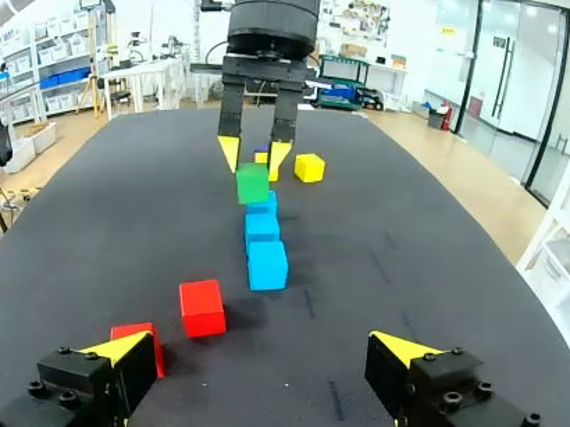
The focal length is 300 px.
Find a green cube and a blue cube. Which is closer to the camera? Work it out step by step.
Green cube: at (252, 177), depth ≈ 27.0 cm
Blue cube: at (267, 258), depth ≈ 24.1 cm
Depths: 24.1 < 27.0
Closer: blue cube
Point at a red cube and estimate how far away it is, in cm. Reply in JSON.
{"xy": [199, 298], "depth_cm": 20.3}
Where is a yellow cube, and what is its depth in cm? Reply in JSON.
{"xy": [310, 166], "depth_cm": 39.7}
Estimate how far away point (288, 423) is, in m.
0.161
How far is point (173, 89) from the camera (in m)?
2.848
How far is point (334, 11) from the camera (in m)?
3.324
